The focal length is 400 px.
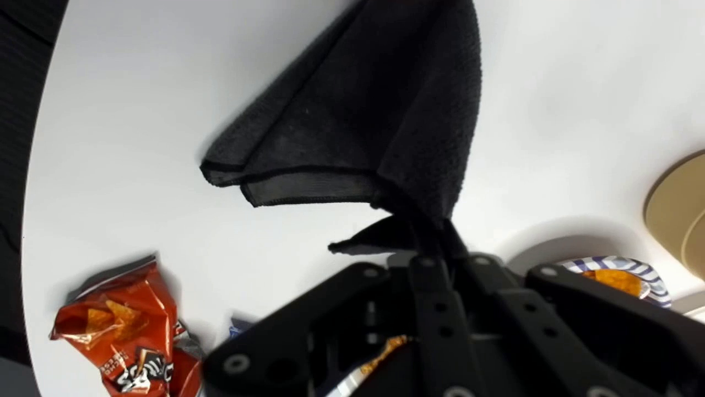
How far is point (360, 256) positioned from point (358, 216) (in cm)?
4.4

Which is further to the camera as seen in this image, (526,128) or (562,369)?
(526,128)

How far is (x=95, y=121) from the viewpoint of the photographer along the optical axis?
28.3cm

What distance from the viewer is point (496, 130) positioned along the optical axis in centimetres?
29.9

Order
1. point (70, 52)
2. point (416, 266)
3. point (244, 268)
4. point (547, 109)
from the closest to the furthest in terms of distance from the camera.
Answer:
point (416, 266) < point (70, 52) < point (547, 109) < point (244, 268)

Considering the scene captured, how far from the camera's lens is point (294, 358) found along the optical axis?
8.8 centimetres

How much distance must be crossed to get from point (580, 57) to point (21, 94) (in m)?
1.330

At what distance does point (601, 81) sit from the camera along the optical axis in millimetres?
282

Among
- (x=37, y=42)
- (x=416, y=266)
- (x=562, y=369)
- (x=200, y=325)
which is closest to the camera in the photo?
(x=562, y=369)

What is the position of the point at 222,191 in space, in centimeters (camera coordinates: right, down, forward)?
(-10.3, -0.6, 31.5)

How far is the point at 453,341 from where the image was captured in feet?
0.280

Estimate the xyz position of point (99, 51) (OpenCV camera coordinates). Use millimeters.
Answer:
(-163, -95, 258)

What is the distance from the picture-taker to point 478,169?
316 mm

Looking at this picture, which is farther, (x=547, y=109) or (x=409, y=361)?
(x=547, y=109)

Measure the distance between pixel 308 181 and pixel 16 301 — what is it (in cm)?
172.1

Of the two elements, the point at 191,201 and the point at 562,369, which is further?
the point at 191,201

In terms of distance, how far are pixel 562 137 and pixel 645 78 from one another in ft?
0.209

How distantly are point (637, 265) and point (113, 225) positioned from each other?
0.425 meters

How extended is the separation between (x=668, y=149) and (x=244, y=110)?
32.2cm

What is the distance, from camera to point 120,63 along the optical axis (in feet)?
0.862

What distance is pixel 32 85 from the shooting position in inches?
42.03

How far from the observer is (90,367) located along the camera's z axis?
1.376 feet

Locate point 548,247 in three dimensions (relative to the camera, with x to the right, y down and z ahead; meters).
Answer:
(0.174, 0.043, 0.362)
